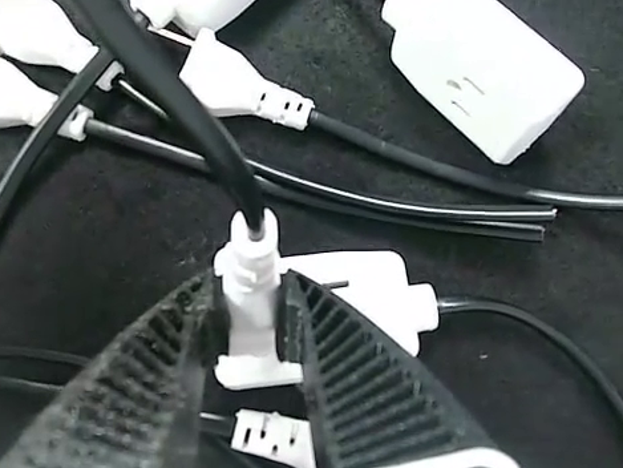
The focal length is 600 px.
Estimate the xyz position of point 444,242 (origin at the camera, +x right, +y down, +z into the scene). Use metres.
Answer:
(0.037, 0.002, 0.167)

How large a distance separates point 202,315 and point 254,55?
0.095 meters

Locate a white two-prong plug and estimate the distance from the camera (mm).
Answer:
(250,317), 129 mm

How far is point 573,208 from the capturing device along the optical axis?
0.168m

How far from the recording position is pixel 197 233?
0.165 m

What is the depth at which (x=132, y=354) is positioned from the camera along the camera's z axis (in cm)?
10.0

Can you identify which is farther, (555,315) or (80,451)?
(555,315)

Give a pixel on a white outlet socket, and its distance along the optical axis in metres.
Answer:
(373, 285), 0.145 metres

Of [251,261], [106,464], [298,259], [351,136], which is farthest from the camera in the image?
[351,136]

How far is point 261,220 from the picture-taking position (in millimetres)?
110

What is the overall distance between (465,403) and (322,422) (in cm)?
7.8

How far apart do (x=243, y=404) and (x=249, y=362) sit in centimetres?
1.8

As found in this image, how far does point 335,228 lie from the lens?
16.7 centimetres

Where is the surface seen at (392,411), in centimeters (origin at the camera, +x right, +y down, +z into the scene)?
(1.2, 2.6, 9.1)

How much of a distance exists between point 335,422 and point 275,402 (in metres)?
0.068

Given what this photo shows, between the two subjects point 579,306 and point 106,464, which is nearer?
point 106,464

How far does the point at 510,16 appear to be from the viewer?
15.5 centimetres

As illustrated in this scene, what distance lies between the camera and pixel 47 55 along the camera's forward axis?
16.7 cm

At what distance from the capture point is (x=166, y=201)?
0.546ft
